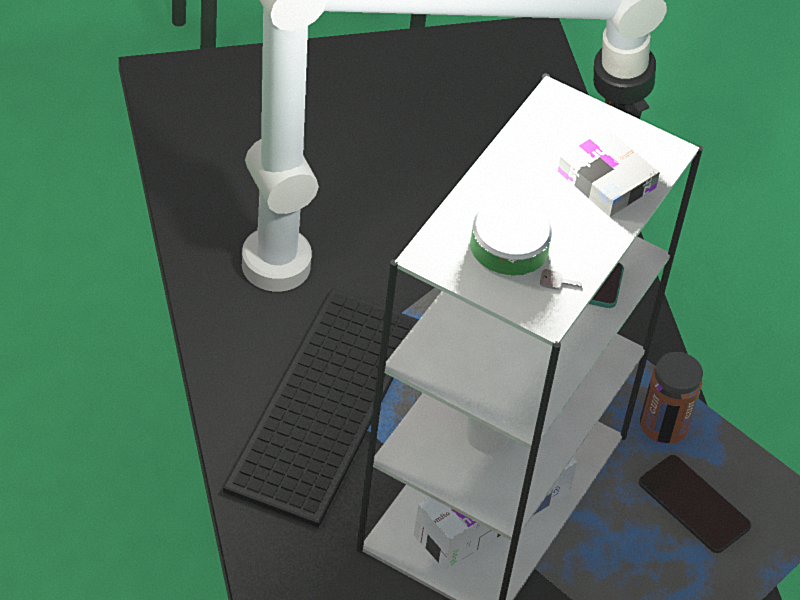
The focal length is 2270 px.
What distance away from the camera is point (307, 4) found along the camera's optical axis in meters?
2.68

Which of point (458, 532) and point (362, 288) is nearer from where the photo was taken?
point (458, 532)

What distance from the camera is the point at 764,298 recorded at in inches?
163.72

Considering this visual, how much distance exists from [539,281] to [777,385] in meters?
1.73

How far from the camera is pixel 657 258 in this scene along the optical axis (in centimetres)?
266.6

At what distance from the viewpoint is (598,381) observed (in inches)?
109.11

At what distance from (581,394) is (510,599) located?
266 millimetres

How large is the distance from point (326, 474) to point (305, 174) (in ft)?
1.26

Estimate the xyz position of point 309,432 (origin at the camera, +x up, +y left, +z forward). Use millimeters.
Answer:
(-169, 115, 2898)

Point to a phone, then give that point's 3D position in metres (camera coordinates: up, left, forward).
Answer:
(695, 503), at (-0.259, -0.376, 2.886)

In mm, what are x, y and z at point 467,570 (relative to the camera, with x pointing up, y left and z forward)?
(-333, -83, 2795)

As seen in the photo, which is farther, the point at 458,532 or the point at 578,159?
the point at 458,532

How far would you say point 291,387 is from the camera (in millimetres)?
2941

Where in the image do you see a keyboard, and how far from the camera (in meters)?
(318,411), 2.924 meters

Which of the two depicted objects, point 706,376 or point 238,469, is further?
point 706,376

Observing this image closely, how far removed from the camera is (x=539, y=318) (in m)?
2.36

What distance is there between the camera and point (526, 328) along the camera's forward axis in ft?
7.70

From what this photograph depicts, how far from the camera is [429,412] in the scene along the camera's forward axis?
2.72 metres

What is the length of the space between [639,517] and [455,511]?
0.853ft
